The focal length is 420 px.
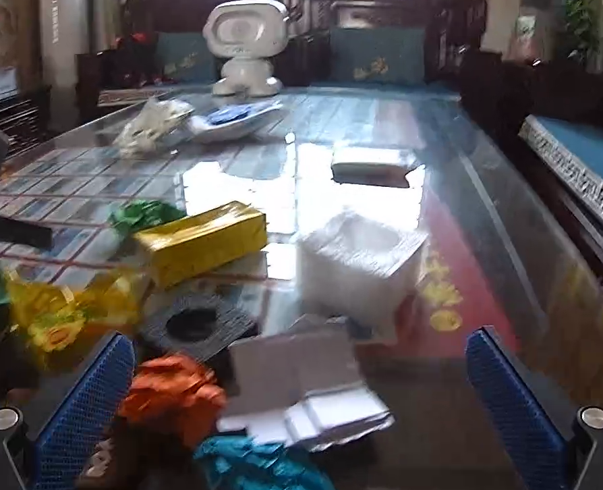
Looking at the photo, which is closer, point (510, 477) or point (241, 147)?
point (510, 477)

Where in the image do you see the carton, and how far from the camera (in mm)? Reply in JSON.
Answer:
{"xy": [202, 238], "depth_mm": 351}

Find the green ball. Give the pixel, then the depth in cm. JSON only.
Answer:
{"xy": [144, 212], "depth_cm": 41.6}

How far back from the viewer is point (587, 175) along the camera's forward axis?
924 millimetres

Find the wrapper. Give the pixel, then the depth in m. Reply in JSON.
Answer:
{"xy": [71, 310], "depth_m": 0.239}

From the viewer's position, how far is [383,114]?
0.973m

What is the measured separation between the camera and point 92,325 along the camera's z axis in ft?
0.822

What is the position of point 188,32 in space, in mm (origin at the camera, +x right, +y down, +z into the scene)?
(-667, -1237, 2138)

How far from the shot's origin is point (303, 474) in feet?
0.585

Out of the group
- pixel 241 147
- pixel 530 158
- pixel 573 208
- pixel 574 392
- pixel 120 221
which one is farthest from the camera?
pixel 530 158

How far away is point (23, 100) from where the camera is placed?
162.2 centimetres

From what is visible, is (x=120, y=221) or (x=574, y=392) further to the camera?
(x=120, y=221)

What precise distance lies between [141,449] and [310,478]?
97 millimetres

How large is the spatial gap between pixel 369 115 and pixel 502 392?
0.940 metres

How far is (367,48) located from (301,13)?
1.550 feet

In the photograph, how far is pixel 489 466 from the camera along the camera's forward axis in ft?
0.636

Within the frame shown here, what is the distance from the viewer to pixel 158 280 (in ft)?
1.088

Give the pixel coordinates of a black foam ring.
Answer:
(199,322)

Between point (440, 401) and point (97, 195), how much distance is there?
1.634 ft

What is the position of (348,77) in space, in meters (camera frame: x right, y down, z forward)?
(0.250, -0.875, 2.045)

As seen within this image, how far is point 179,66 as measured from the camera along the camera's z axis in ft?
7.137
